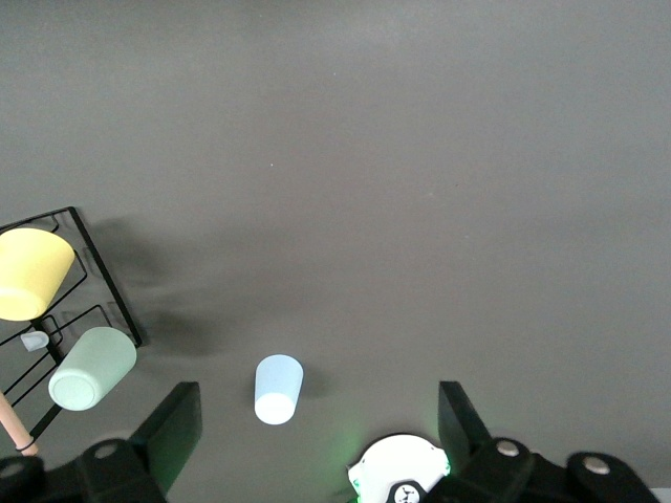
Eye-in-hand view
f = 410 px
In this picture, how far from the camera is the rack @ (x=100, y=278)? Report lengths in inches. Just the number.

23.0

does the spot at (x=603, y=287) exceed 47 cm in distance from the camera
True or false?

true

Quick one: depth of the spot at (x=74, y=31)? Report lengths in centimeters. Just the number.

47.1

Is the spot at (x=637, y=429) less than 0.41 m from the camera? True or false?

false

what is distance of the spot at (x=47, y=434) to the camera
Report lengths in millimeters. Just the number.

683

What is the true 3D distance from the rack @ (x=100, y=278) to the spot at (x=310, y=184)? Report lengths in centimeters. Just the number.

33.5

